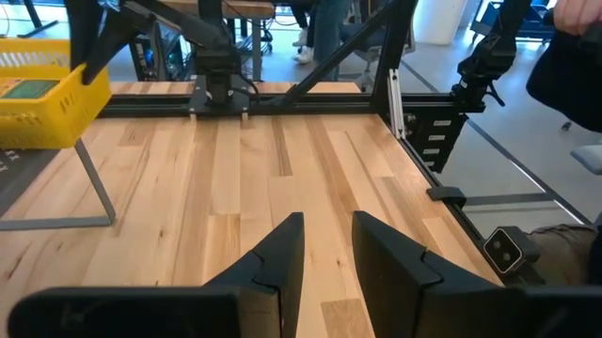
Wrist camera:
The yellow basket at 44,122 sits 26 cm from the gripper's fingertips.
